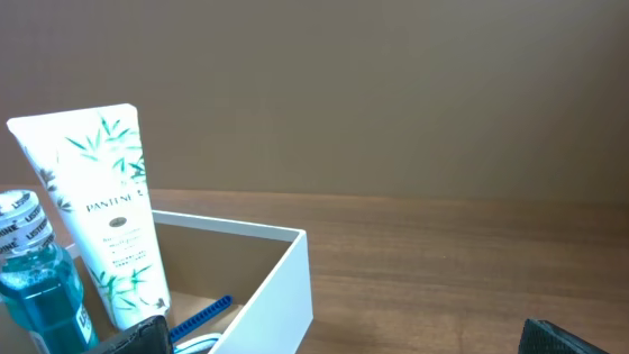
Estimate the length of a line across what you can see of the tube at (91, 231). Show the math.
True span ≈ 16.2 cm
Opposite edges: (71, 111), (105, 309)
Span in pixels = √((105 - 71)² + (309 - 111)²) = 201 px
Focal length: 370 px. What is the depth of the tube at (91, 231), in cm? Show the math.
Distance from the camera = focal length · true span / span in pixels = 370 · 16.2 / 201 = 29.8 cm
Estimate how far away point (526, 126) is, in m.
0.558
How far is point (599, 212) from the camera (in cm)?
57.0
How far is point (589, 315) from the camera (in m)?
0.366
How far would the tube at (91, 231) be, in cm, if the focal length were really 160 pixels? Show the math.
Distance from the camera = focal length · true span / span in pixels = 160 · 16.2 / 201 = 12.9 cm
